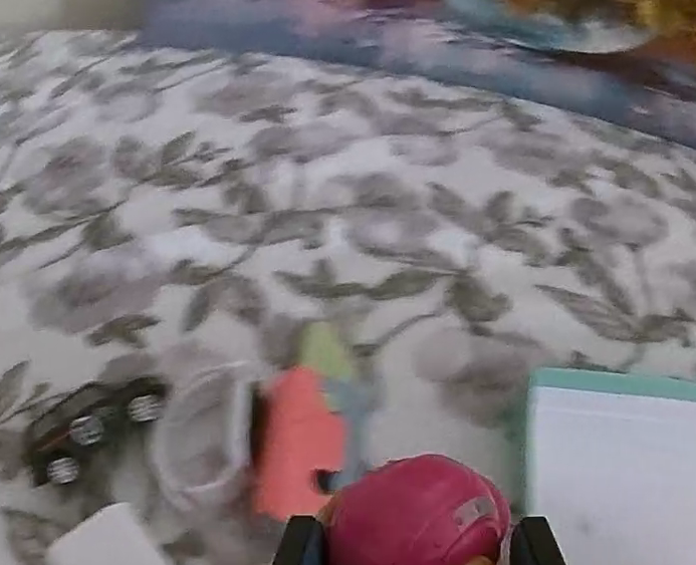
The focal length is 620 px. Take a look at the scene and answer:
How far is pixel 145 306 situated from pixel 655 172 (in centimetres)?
35.9

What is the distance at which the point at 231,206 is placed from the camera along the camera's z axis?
352 mm

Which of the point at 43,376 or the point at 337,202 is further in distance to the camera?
the point at 337,202

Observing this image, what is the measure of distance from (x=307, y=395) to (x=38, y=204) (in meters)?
0.226

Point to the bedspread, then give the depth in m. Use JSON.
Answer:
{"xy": [14, 210], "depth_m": 0.345}

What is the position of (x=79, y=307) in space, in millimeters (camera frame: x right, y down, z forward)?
(-139, 9, 300)

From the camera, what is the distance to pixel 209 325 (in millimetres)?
298

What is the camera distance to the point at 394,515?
10.0 centimetres

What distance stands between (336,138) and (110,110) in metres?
0.168

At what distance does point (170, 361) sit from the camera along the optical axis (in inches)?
11.14

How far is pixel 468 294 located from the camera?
1.041ft

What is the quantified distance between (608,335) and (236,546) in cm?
21.5

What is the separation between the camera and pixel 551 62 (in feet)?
1.410

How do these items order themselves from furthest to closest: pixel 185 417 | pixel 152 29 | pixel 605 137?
pixel 152 29, pixel 605 137, pixel 185 417

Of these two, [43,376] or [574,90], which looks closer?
[43,376]

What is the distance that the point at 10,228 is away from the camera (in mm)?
336

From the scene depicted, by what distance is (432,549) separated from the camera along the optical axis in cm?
9.6

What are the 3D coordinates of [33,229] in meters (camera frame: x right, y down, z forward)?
(-0.188, -0.037, 0.335)
